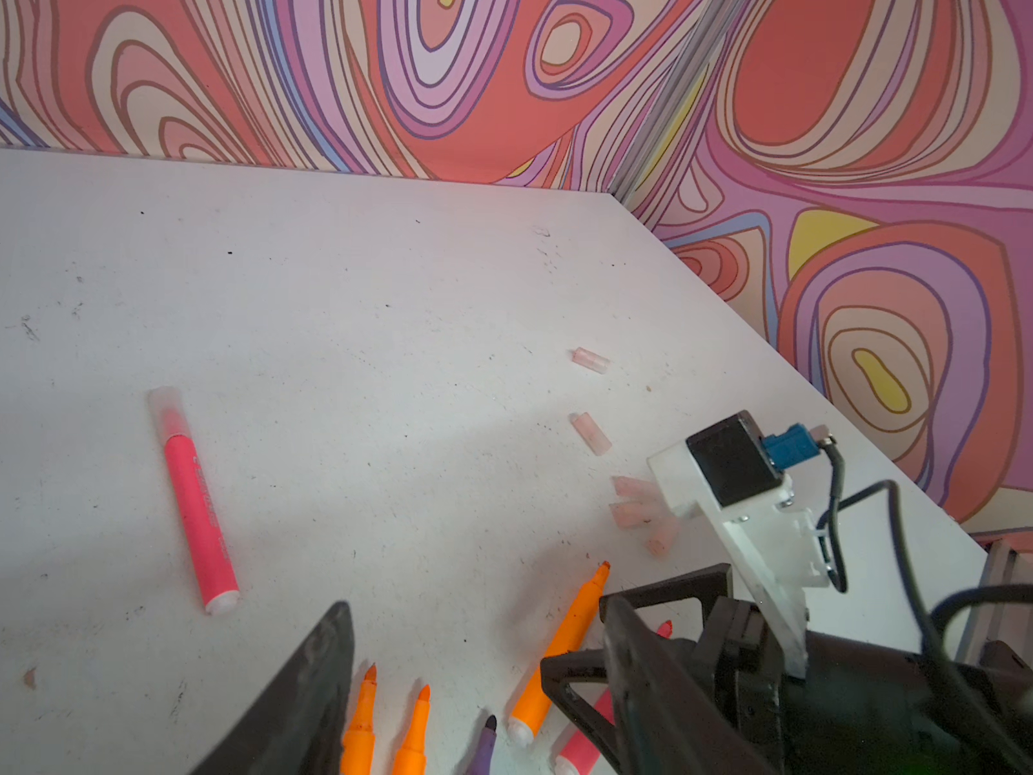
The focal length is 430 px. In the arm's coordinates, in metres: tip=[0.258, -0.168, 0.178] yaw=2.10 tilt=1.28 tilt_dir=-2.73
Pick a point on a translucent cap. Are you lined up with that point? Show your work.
Translucent cap: pixel (166, 396)
Spot straight below the gripper: (356, 743)
Gap right in the image ≈ -0.151 m
Gap up in the image ≈ 0.160 m
Image right, in the arm's axes = (cos(yaw), sin(yaw)) = (cos(2.10), sin(2.10)) = (-0.505, 0.863)
Image up, in the arm's axes = (-sin(yaw), cos(yaw)) = (-0.863, -0.505)
Move = gap right × image right + gap up × image up = -0.151 × (-0.505, 0.863) + 0.160 × (-0.863, -0.505) = (-0.062, -0.211) m
New position = tip + move = (0.258, -0.168) + (-0.062, -0.211) = (0.196, -0.379) m
Length of the move = √((-0.062)² + (-0.211)²) = 0.220 m
Lined up (within 0.02 m)? 0.220 ≥ 0.02, so no
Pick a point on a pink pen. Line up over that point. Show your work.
Pink pen: pixel (210, 555)
Spot straight below the gripper: (356, 743)
Gap right in the image ≈ -0.089 m
Gap up in the image ≈ 0.068 m
Image right, in the arm's axes = (cos(yaw), sin(yaw)) = (cos(2.10), sin(2.10)) = (-0.505, 0.863)
Image up, in the arm's axes = (-sin(yaw), cos(yaw)) = (-0.863, -0.505)
Move = gap right × image right + gap up × image up = -0.089 × (-0.505, 0.863) + 0.068 × (-0.863, -0.505) = (-0.014, -0.111) m
New position = tip + move = (0.258, -0.168) + (-0.014, -0.111) = (0.244, -0.279) m
Length of the move = √((-0.014)² + (-0.111)²) = 0.112 m
Lined up before the move (within 0.02 m)? 0.112 ≥ 0.02, so no
